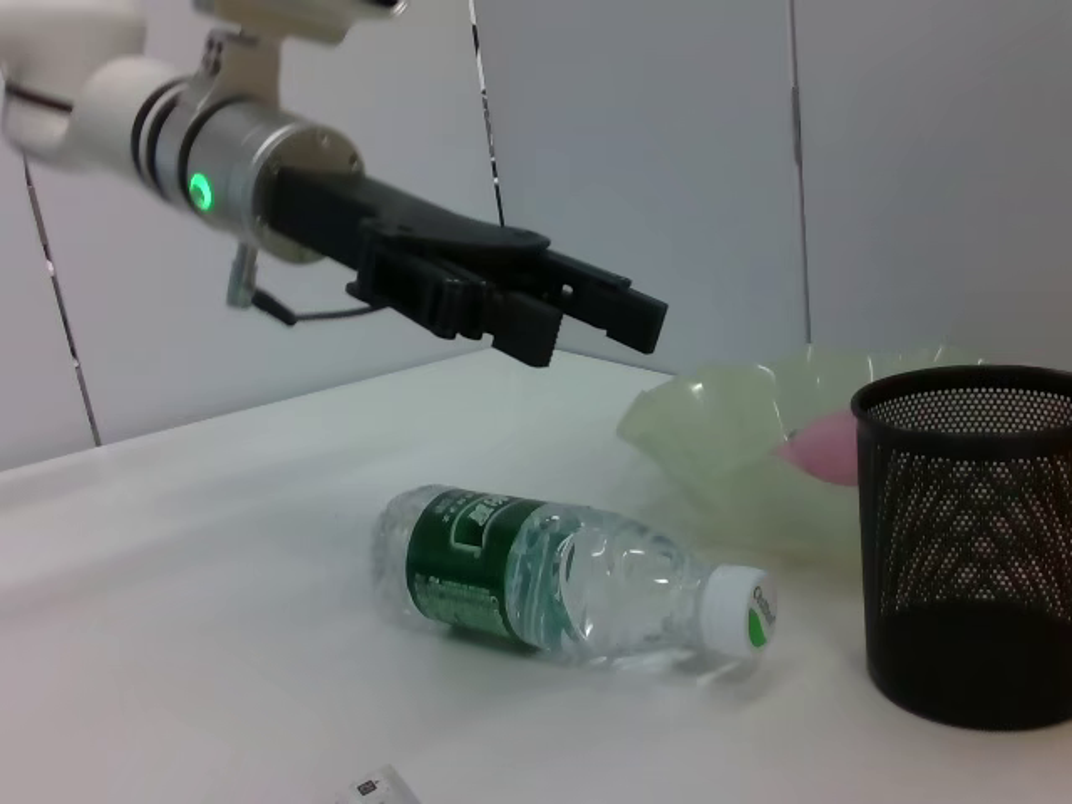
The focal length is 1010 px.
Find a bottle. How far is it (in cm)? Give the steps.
Pixel: (575, 582)
Edge pixels: (557, 654), (590, 510)
Apparent size = sqrt((590 - 557)**2 + (654 - 510)**2) = 148 px
Actual size ~ 5.8 cm
Depth = focal length * actual size / apparent size = 1010 * 5.8 / 148 = 39.6 cm
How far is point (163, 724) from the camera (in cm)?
40.7
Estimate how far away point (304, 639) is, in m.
0.463
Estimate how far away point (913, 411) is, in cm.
37.9
